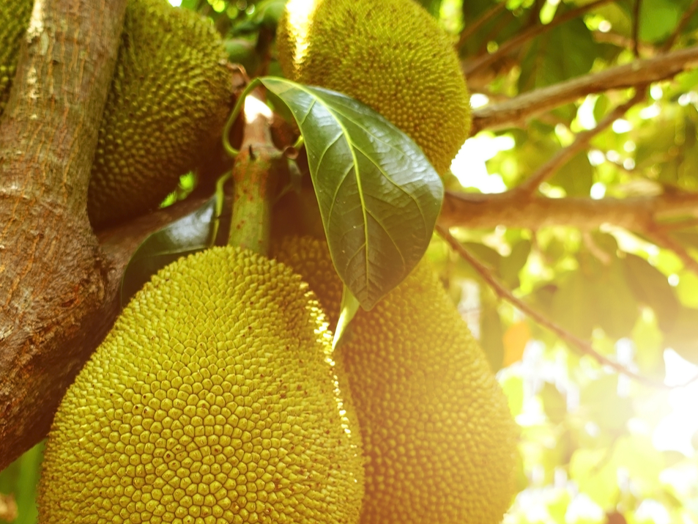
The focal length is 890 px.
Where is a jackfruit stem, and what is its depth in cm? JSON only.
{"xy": [256, 180], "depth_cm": 76.0}
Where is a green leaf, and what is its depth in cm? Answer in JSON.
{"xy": [365, 187], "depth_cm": 66.1}
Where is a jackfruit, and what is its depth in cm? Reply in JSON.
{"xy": [201, 476], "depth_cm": 59.3}
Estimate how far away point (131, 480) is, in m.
0.595
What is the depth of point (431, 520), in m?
0.730
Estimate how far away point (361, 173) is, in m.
0.666
